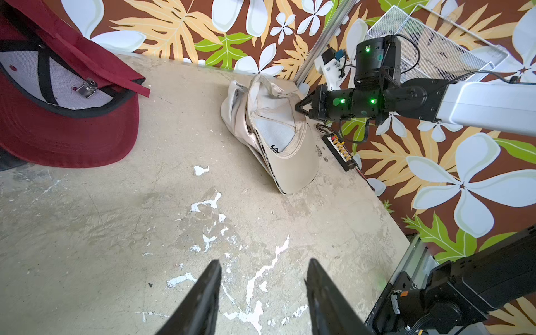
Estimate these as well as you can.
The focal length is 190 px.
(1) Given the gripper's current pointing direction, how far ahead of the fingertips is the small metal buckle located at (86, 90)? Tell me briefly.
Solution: Close to 29.6 centimeters.
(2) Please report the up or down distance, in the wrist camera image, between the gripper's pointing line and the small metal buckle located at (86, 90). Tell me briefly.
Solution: Approximately 4.8 centimeters up.
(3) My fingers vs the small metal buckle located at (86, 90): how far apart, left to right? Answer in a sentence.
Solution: I'd say 32.3 centimeters to the left.
